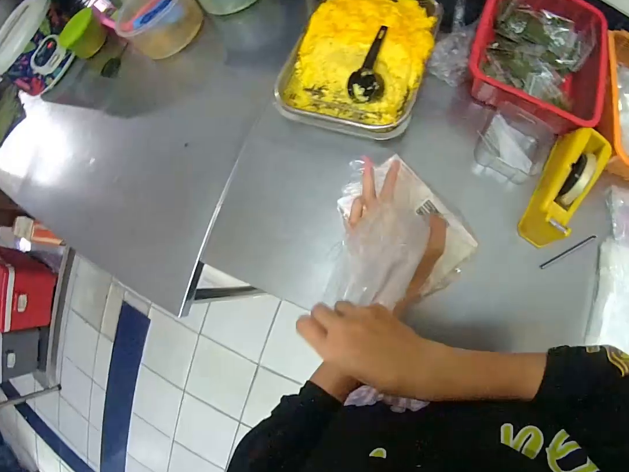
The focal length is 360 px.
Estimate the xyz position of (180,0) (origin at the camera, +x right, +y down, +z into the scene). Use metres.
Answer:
(-0.304, -0.485, 0.591)

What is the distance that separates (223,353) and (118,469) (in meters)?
1.181

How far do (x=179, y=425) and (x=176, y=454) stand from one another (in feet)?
0.699

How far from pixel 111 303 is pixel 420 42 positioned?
1.703 meters

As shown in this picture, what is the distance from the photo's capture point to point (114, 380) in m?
1.555

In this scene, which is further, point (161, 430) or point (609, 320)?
point (161, 430)

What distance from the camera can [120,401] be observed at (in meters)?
1.550

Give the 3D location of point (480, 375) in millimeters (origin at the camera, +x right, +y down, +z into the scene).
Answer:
(132, 113, 251)

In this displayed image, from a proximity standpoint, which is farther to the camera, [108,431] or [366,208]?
[108,431]

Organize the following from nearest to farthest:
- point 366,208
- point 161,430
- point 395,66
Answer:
point 366,208, point 395,66, point 161,430

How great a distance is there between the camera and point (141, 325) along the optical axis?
150.2cm

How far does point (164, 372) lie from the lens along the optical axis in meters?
1.495

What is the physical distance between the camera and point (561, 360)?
0.258 metres

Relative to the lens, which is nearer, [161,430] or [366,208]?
[366,208]

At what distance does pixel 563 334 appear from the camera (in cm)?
46.4

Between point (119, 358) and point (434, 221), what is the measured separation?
171.7 centimetres

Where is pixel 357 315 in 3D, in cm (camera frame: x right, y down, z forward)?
(3.6, 6.6, 29.3)

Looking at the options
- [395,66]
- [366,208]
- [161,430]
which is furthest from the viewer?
[161,430]

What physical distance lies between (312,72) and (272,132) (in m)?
0.128

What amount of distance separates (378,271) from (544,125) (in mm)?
376

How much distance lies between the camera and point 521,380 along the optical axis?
9.76 inches

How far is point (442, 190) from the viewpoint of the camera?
53.9cm

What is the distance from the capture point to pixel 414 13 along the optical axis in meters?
0.509
